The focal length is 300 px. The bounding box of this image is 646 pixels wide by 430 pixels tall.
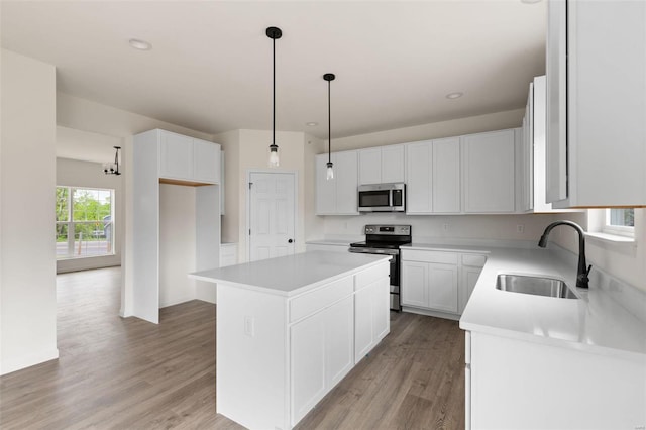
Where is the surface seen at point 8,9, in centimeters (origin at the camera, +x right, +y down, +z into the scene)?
(-206, -134, 200)

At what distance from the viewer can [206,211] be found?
463cm

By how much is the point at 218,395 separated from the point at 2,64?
124 inches

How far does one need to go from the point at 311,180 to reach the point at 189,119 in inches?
79.2

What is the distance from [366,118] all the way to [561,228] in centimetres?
257

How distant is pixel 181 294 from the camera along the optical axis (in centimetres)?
464

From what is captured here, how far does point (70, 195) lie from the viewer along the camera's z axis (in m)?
7.39

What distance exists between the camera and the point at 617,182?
667 mm

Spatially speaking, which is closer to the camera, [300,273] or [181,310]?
[300,273]

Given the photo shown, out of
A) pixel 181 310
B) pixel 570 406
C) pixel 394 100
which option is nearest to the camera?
pixel 570 406

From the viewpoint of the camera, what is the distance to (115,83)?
10.0 feet

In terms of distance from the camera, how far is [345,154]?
482 cm

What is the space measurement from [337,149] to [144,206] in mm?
3047

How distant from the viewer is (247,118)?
419cm

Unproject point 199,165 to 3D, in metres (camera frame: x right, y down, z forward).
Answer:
(-1.71, -0.69, 4.22)

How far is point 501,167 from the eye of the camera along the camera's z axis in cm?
366

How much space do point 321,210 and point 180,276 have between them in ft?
7.86

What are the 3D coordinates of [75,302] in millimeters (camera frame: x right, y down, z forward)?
(-3746, 1320, 4609)

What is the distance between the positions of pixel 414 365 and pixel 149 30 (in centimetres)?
335

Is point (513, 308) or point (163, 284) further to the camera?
point (163, 284)

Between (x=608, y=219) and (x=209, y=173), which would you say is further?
(x=209, y=173)

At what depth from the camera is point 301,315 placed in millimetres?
1844

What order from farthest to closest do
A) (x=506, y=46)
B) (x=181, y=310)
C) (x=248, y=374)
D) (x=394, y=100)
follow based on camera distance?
(x=181, y=310) > (x=394, y=100) > (x=506, y=46) > (x=248, y=374)
